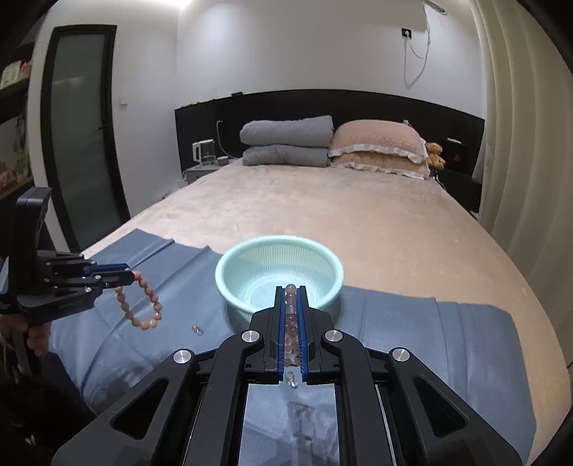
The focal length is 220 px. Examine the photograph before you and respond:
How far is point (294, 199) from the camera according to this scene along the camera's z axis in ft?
2.730

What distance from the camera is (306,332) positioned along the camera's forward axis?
0.268 ft

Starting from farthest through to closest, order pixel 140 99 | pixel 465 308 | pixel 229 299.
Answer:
pixel 140 99 → pixel 465 308 → pixel 229 299

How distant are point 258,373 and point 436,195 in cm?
118.7

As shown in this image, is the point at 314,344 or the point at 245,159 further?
the point at 245,159

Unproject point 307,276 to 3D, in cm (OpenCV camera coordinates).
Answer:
(4.2, 7.5, 43.6)

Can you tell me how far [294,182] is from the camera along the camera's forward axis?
1.037 metres

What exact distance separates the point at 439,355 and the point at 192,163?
2.464 m

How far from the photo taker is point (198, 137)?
6.418 ft

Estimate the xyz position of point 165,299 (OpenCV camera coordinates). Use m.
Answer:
(-0.241, 0.120, 0.382)

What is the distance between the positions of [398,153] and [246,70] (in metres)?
1.501

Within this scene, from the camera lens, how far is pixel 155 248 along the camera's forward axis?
54.9 centimetres

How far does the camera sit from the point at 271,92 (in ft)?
5.161

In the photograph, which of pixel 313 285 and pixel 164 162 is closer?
pixel 313 285

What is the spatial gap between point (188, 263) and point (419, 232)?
0.659 metres

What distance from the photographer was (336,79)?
141.6 centimetres

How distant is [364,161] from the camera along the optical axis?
4.319 feet

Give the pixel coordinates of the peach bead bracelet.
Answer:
(140,304)
